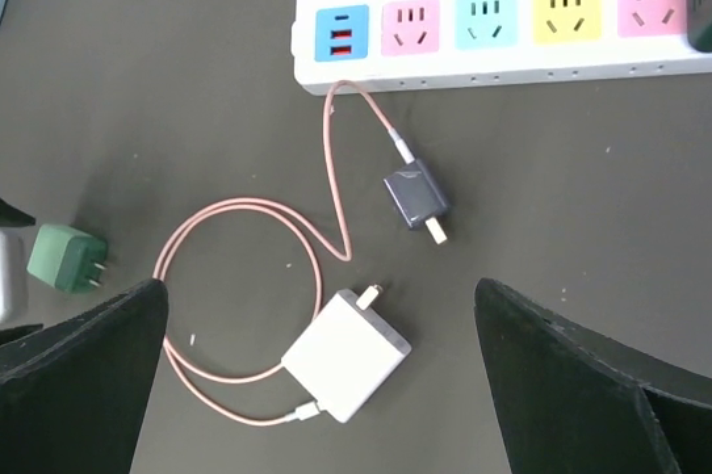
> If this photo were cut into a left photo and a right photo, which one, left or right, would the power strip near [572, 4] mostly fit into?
right
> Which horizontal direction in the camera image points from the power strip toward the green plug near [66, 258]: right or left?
left
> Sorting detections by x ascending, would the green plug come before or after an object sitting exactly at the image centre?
before
